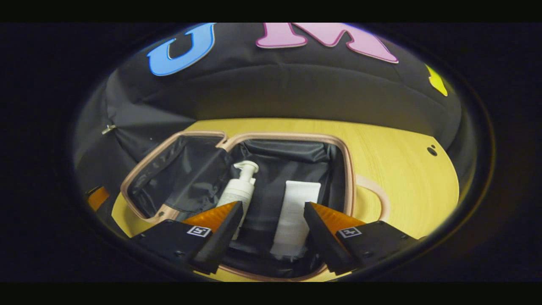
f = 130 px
(1) How far is it from the pink suitcase @ [288, 136] over to the point at [280, 128] in centimeters?
Solution: Around 12.7 centimetres.
(2) quick q: the pink suitcase @ [288, 136] under 10 centimetres from the cam? True or false?
Solution: False.
(3) Find the distance between the point at [364, 120] and the camera. Report lengths in centimeters.
Solution: Roughly 31.1 centimetres from the viewpoint.
(4) I need to know: is the point at [361, 212] nearer the camera than the point at [330, 215] is? True or false?
Solution: False.
